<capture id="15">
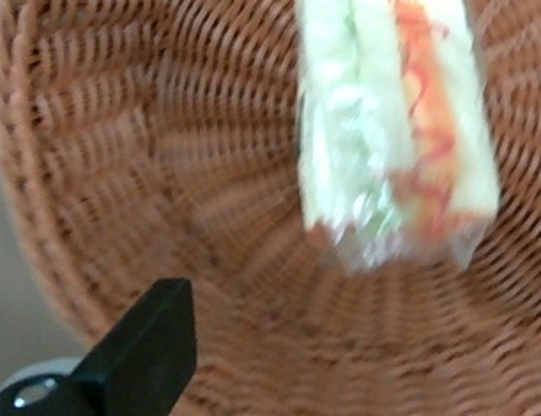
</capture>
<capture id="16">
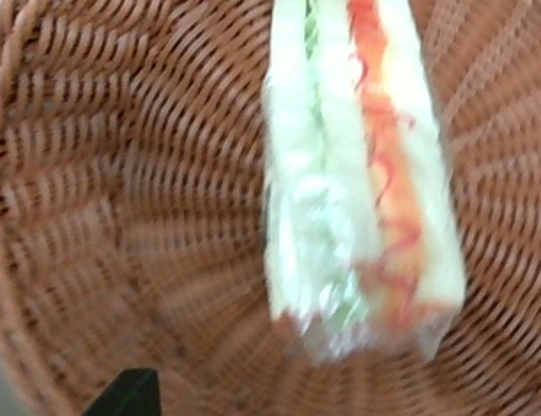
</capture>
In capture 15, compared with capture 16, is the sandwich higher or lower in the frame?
higher
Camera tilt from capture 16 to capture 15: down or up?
down
